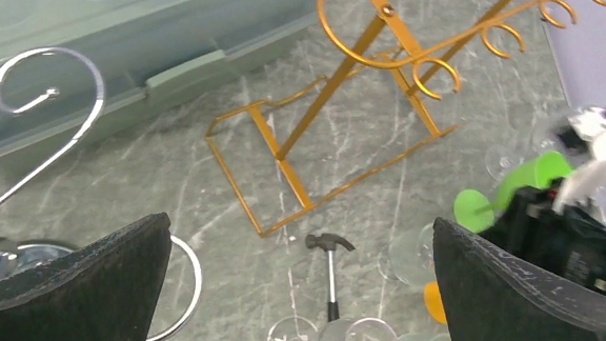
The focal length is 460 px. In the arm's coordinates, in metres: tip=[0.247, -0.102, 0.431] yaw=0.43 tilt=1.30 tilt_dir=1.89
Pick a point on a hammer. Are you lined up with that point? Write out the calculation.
Hammer: pixel (324, 242)
Spot straight below the gripper: (171, 316)
Error right in the picture ≈ 0.177 m
Error up in the picture ≈ 0.099 m
Picture right, in the arm's axes = (cos(yaw), sin(yaw)) = (cos(0.43), sin(0.43)) = (0.909, 0.417)
Picture up, in the arm's axes = (-sin(yaw), cos(yaw)) = (-0.417, 0.909)
Move = error right × picture right + error up × picture up = 0.177 × (0.909, 0.417) + 0.099 × (-0.417, 0.909) = (0.120, 0.164) m
Goal = tip + move = (0.247, -0.102) + (0.120, 0.164) = (0.367, 0.062) m
Distance to move = √(0.120² + 0.164²) = 0.203 m
Lined up (within 0.02 m)? 0.203 ≥ 0.02, so no
